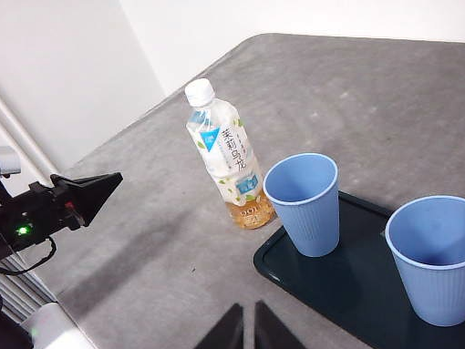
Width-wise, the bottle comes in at 5.8 centimetres.
